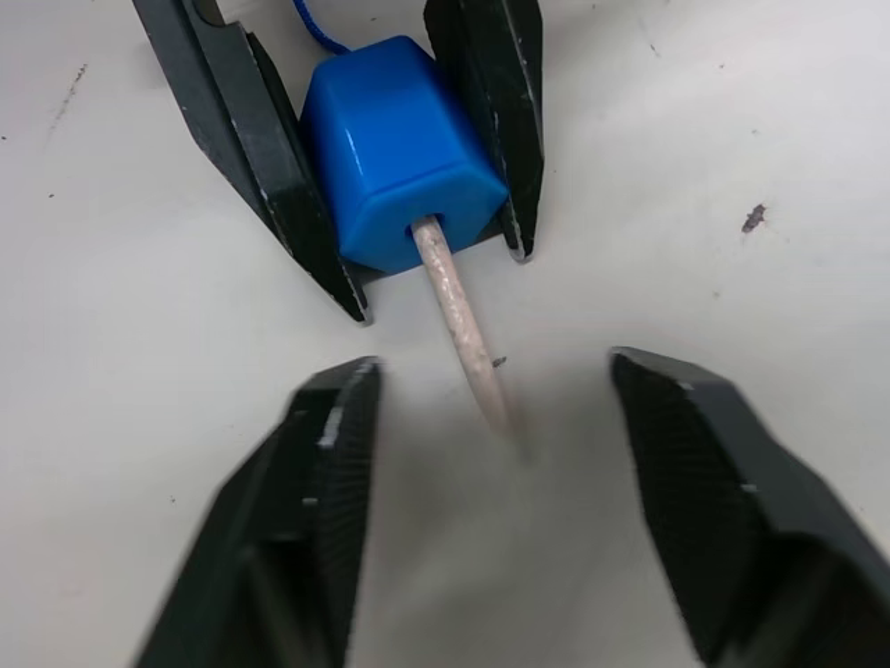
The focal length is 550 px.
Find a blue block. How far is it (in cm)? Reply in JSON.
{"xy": [399, 159], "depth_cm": 8.5}
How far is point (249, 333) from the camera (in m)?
0.104
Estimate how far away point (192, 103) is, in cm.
8.4
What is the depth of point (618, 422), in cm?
9.7
